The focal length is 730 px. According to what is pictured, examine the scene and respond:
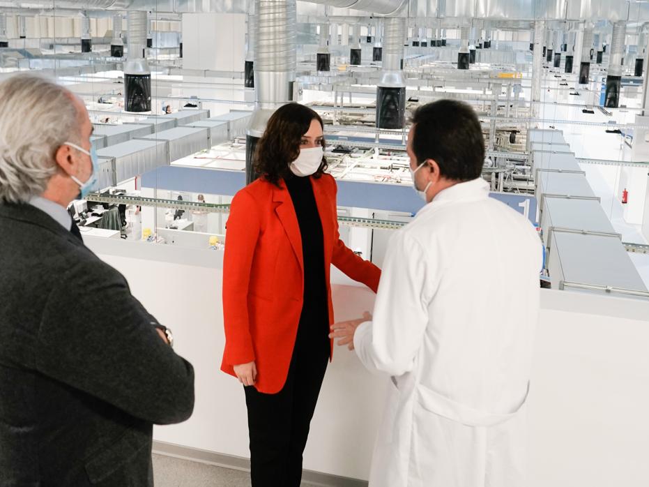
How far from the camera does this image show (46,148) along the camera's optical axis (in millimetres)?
1106

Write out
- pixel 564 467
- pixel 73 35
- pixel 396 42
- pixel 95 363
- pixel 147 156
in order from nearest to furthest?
1. pixel 95 363
2. pixel 564 467
3. pixel 147 156
4. pixel 396 42
5. pixel 73 35

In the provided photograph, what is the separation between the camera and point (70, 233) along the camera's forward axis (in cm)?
118

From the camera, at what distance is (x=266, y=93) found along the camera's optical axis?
3.49m

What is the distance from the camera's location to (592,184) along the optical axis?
585 inches

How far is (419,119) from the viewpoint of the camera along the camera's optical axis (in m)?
1.53

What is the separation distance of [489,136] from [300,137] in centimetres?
854

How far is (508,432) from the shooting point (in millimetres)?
1625

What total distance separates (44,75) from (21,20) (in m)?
20.8

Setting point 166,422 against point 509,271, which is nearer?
point 166,422

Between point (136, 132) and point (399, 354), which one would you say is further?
point (136, 132)

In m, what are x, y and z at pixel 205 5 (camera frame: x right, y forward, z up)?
(-1.54, 9.39, 3.10)

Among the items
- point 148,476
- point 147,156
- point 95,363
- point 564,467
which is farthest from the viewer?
point 147,156

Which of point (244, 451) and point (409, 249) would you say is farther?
point (244, 451)

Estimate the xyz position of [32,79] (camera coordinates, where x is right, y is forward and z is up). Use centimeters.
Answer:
(-46, 112, 26)

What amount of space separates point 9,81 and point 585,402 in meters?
1.85

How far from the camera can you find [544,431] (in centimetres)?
227

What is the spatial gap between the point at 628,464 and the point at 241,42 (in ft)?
39.2

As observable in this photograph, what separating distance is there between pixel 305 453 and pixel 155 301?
753 millimetres

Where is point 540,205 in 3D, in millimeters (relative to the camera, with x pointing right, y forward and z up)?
(1496, 5079, 263)

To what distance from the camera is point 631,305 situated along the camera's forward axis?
226cm

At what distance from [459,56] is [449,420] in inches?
568

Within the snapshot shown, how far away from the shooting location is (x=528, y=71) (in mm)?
23240
